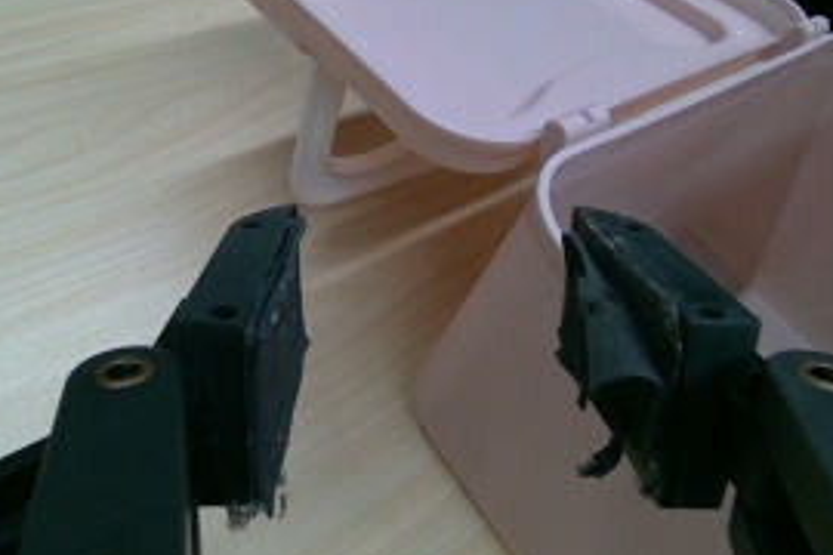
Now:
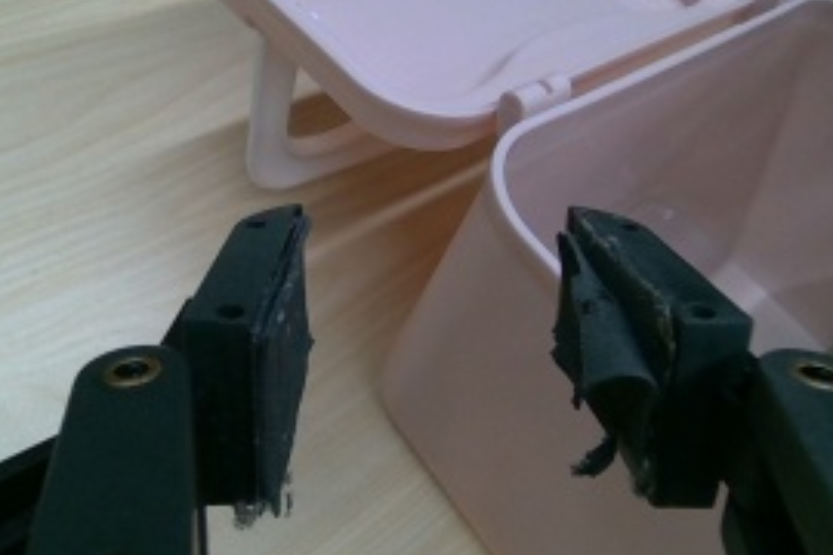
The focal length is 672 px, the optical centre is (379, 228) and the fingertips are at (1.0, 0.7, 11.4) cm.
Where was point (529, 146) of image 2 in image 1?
[568, 171]
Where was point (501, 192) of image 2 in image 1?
[547, 214]
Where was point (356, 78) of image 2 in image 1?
[405, 101]
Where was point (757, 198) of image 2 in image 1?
[780, 229]
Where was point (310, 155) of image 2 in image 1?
[351, 174]
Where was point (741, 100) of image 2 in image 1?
[766, 133]
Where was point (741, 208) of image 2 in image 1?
[764, 236]
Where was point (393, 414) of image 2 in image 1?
[424, 424]
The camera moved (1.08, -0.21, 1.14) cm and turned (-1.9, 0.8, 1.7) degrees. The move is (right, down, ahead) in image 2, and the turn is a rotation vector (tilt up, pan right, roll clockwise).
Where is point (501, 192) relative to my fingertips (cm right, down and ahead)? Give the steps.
Same point in image 1: (547, 214)
Lens distortion: small
Corrected for the turn = (547, 214) rotated by (1.9, -0.8, -1.7) degrees = (536, 187)
Parallax in x = 536 - 501 = 35 px
Pixels from centre = 536 - 379 = 157 px
Depth = (focal length · move right - pixels from centre · move ahead) / parallax = (672 · 1.08 - 157 · 1.14) / 35 = (725.76 - 178.98) / 35 = 546.78 / 35 = 15.6 cm
Right of the camera = (x - centre x) · depth / focal length = (501 - 379) · 15.6 / 672 = 2.8 cm
Down from the camera = (y - centre y) · depth / focal length = (192 - 228) · 15.6 / 672 = -0.8 cm
Offset = (right, down, depth) - fingertips = (2.8, -0.8, 15.6) - (1.0, 0.7, 11.4) = (1.8, -1.5, 4.2) cm
Between the fingers? no
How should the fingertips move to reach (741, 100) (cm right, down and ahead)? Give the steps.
Same point in image 1: (766, 133)
Lens distortion: small
Corrected for the turn = (766, 133) rotated by (1.9, -0.8, -1.7) degrees = (752, 100)
Parallax in x = 752 - 741 = 11 px
Pixels from centre = 752 - 379 = 373 px
Depth = (focal length · move right - pixels from centre · move ahead) / parallax = (672 · 1.08 - 373 · 1.14) / 11 = (725.76 - 425.22) / 11 = 300.54 / 11 = 27.3 cm
Right of the camera ≈ 14.8 cm
Down from the camera ≈ -5.3 cm
Offset = (right, down, depth) - fingertips = (14.8, -5.3, 27.3) - (1.0, 0.7, 11.4) = (13.8, -6.0, 15.9) cm
Between the fingers? no
